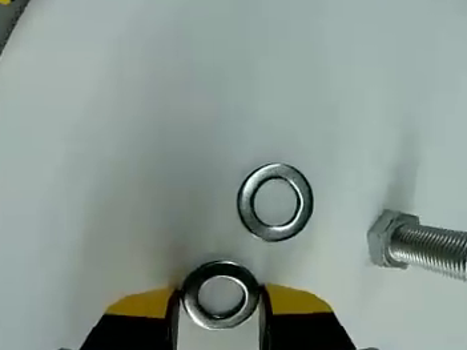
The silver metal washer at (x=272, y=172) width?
0.036 metres
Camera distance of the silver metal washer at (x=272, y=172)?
0.125 metres
